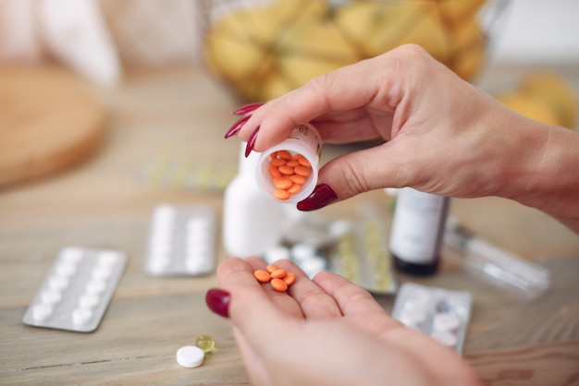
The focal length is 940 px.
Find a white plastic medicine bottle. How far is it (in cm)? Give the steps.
Position in the image: (250, 212)
Endpoints: (244, 142), (252, 255)
Apparent size = sqrt((252 - 244)^2 + (255 - 142)^2) = 113 px
Actual size ≈ 7.7 cm
Distance = focal length * actual size / apparent size = 940 * 7.7 / 113 = 64.1 cm
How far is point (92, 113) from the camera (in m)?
0.80
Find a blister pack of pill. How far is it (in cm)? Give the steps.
Position in the image: (77, 289)
Endpoints: (35, 326), (119, 251)
Apparent size = sqrt((119 - 35)^2 + (326 - 251)^2) = 113 px
Actual size ≈ 7.2 cm
Distance = focal length * actual size / apparent size = 940 * 7.2 / 113 = 59.9 cm
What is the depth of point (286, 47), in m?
0.75
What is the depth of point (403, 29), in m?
0.73
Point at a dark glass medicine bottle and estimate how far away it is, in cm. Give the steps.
Position in the image: (418, 231)
Endpoints: (414, 274), (421, 192)
Apparent size = sqrt((421 - 414)^2 + (274 - 192)^2) = 82 px
Actual size ≈ 5.5 cm
Distance = focal length * actual size / apparent size = 940 * 5.5 / 82 = 63.0 cm
